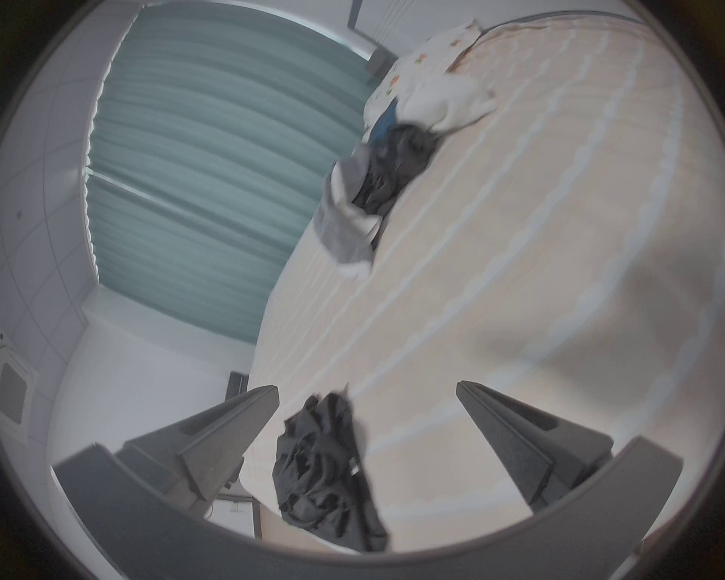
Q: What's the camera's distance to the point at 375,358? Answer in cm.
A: 24.5
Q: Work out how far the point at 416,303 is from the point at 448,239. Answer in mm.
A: 83
